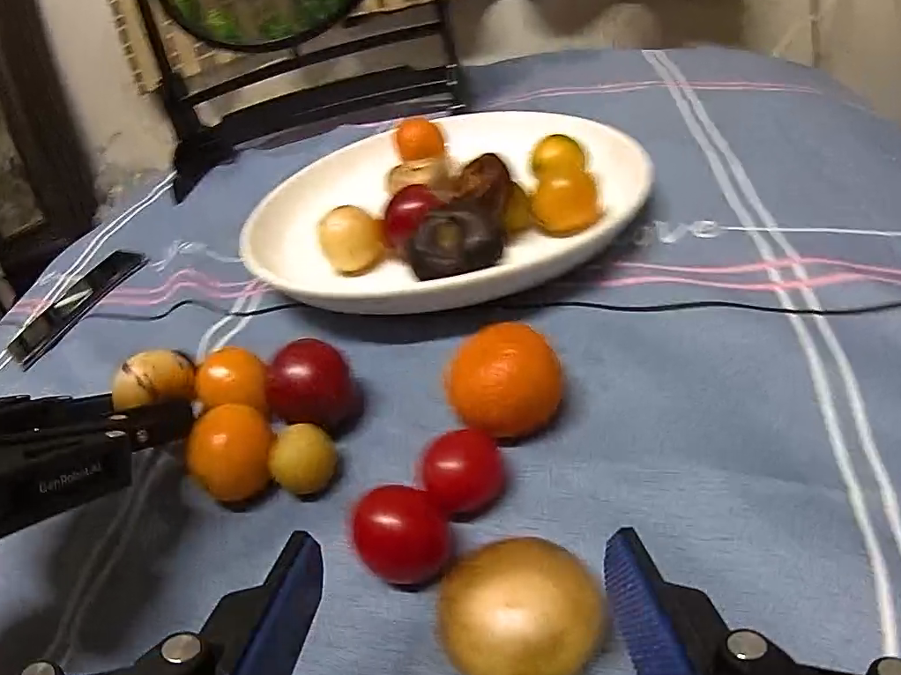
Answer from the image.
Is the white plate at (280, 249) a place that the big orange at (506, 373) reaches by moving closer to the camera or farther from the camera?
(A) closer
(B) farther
B
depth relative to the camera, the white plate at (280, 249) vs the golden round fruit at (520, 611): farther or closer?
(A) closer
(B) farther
B
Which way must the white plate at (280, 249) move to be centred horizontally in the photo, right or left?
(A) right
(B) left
A
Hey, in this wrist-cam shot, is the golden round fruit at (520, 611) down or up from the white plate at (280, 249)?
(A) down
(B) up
A
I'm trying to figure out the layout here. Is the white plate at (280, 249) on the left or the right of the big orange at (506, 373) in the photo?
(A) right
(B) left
B
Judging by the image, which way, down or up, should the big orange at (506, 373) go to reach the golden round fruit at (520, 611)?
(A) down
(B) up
A
